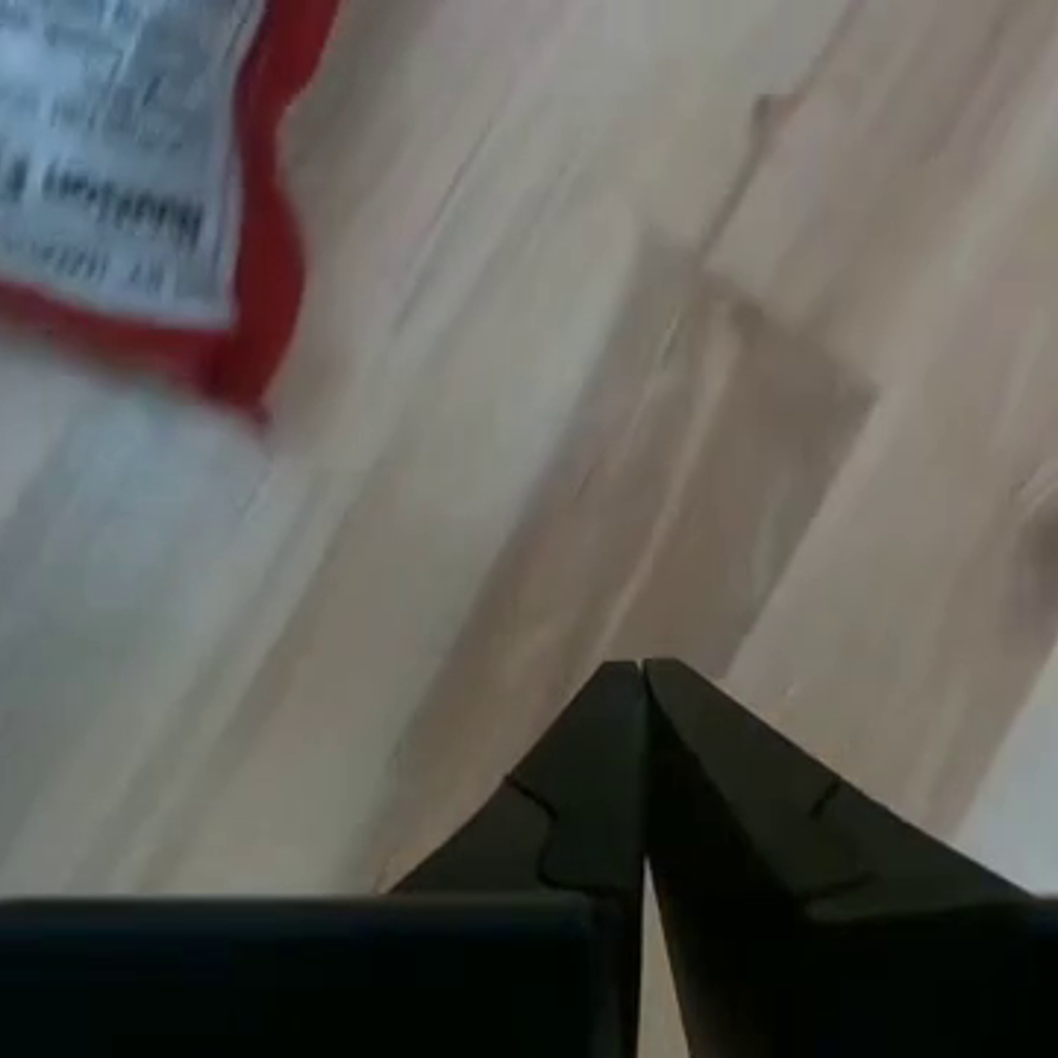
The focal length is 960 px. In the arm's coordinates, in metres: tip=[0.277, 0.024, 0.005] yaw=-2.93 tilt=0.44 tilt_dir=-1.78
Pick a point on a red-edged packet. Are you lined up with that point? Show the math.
Red-edged packet: pixel (1, 148)
Where the gripper would land: (613, 688)
Offset right in the image ≈ -0.063 m
Offset up in the image ≈ 0.051 m
Image right, in the arm's axes = (cos(yaw), sin(yaw)) = (cos(-2.93), sin(-2.93)) = (-0.978, -0.210)
Image up, in the arm's axes = (-sin(yaw), cos(yaw)) = (0.210, -0.978)
Move = offset right × image right + offset up × image up = -0.063 × (-0.978, -0.210) + 0.051 × (0.210, -0.978) = (0.072, -0.037) m
Goal = tip + move = (0.277, 0.024) + (0.072, -0.037) = (0.349, -0.013) m
Length of the move = √(0.072² + (-0.037)²) = 0.081 m
Lined up (within 0.02 m)? 0.081 ≥ 0.02, so no
